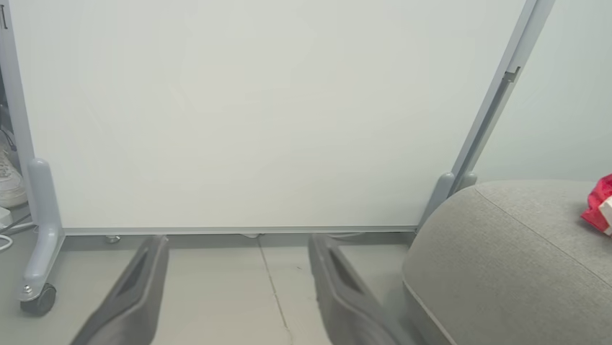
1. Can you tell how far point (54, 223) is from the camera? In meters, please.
Approx. 0.630 metres
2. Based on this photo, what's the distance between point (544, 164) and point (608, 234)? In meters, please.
Approx. 0.629 metres
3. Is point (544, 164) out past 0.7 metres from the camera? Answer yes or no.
Yes
